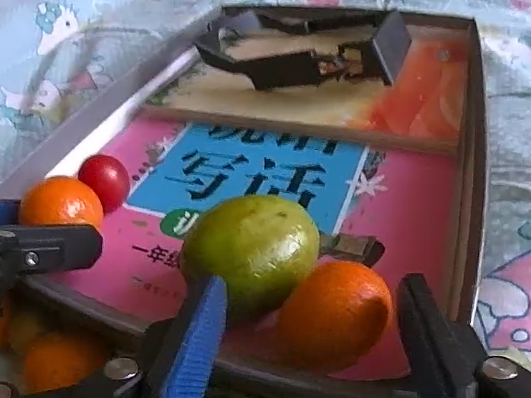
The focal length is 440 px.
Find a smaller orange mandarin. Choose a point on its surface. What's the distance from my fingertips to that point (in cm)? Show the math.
Where the fingertips would meet: at (319, 291), depth ≈ 12.9 cm
Smaller orange mandarin: at (335, 312), depth ≈ 12.0 cm
Ahead = object depth - fingertip depth = 12.0 - 12.9 = -0.9 cm
Right of the fingertips ≈ 0.4 cm
Down from the fingertips ≈ 0.4 cm
Distance = √(ahead² + right² + down²) = √((-0.9)² + 0.4² + 0.4²) = 1.1 cm
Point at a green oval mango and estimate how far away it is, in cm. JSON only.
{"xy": [251, 255], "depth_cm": 14.2}
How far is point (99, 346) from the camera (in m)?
0.140
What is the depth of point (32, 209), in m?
0.160
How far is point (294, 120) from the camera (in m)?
0.252
